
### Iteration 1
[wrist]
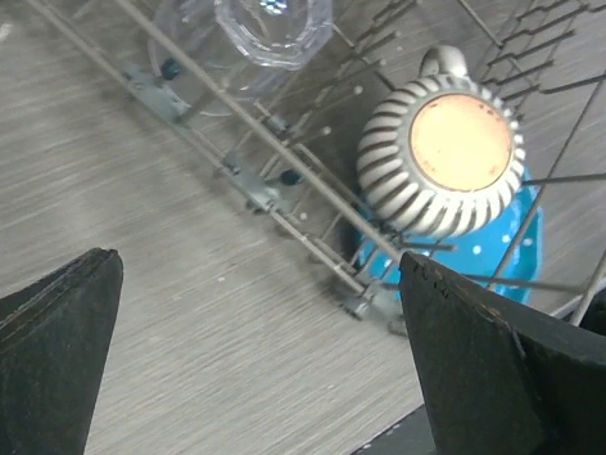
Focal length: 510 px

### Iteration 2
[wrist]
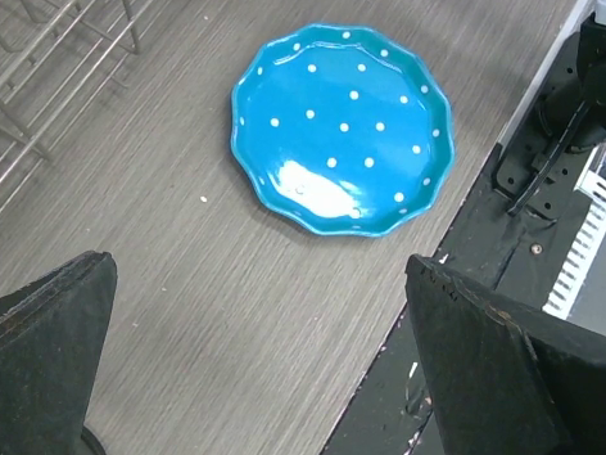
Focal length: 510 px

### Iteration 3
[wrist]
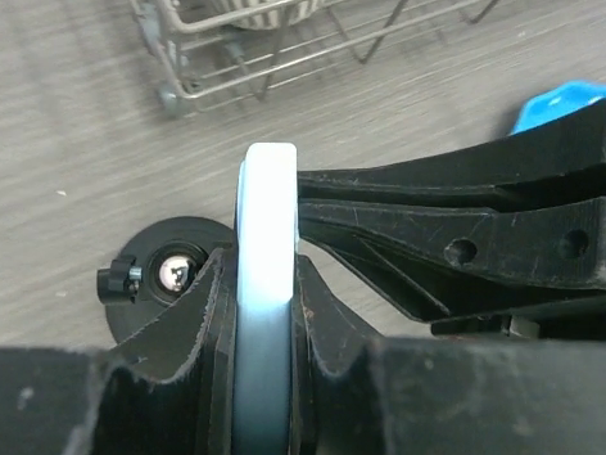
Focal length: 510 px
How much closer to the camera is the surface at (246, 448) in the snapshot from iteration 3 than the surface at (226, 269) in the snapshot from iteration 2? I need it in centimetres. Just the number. 31.0
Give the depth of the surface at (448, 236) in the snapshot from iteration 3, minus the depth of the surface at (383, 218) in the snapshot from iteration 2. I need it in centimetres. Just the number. -27.1
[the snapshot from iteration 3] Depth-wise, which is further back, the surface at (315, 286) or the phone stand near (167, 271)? phone stand near (167, 271)
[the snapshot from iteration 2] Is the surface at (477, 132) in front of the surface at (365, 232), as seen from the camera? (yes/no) no
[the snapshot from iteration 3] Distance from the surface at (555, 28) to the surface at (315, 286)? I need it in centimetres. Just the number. 48.5
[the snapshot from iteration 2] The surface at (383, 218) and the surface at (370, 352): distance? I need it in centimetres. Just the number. 11.0
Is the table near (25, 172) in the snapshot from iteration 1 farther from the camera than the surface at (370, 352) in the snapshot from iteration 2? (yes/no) no
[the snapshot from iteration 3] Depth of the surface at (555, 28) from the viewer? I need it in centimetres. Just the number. 48.4
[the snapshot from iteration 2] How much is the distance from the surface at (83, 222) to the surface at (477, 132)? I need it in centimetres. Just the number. 36.1
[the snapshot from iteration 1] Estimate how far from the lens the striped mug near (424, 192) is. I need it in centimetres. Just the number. 28.8
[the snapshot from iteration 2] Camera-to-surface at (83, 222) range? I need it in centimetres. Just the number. 39.4
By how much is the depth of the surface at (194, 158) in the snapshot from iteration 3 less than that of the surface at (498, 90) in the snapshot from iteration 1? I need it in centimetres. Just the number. 10.6
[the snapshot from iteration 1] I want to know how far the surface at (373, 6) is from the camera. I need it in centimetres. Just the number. 42.0
